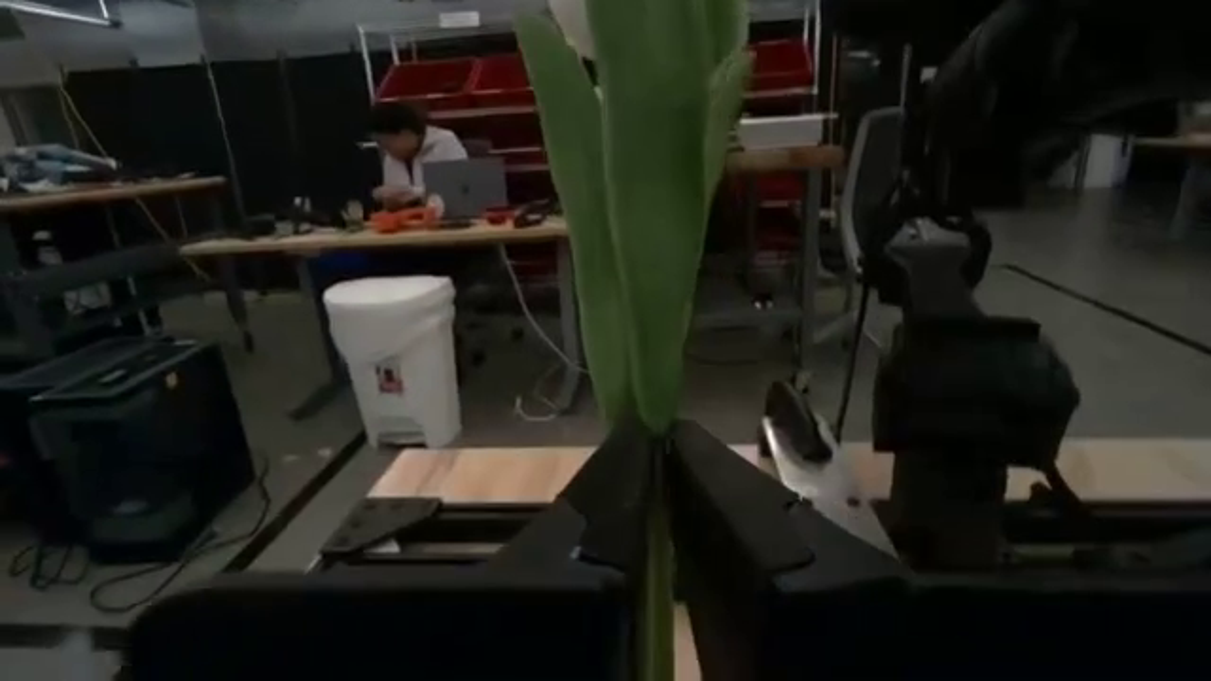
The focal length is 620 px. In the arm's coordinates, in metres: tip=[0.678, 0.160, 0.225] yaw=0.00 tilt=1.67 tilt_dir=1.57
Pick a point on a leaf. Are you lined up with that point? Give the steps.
Leaf: at (570, 110)
Where the gripper would land, going straight down: (666, 452)
Gap right in the image ~ -0.011 m
Gap up in the image ~ 0.006 m
Image right, in the arm's axes = (cos(yaw), sin(yaw)) = (cos(0.00), sin(0.00)) = (1.000, 0.000)
Image up, in the arm's axes = (-sin(yaw), cos(yaw)) = (0.000, 1.000)
Move = gap right * image right + gap up * image up = -0.011 * (1.000, 0.000) + 0.006 * (0.000, 1.000) = (-0.011, 0.006) m
Target = tip + move = (0.678, 0.160) + (-0.011, 0.006) = (0.667, 0.166) m
Distance to move = sqrt((-0.011)**2 + 0.006**2) = 0.013 m
Lined up (within 0.02 m)? 0.013 < 0.02, so yes
